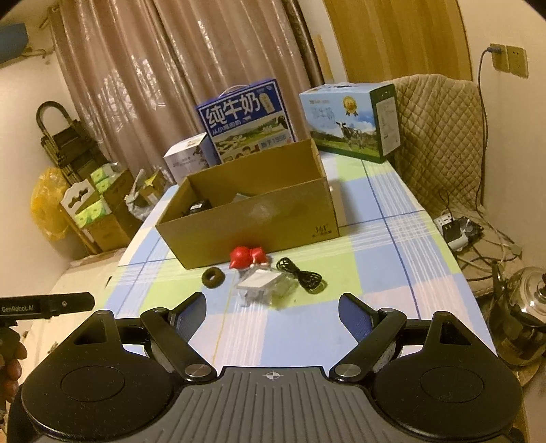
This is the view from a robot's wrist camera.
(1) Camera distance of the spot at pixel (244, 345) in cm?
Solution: In this image, the depth of the spot at pixel (244, 345) is roughly 35.4cm.
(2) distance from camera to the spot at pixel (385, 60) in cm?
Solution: From where the picture was taken, the spot at pixel (385, 60) is about 62.8cm away.
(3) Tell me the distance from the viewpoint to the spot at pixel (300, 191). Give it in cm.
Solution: The camera is separated from the spot at pixel (300, 191) by 41.2cm.
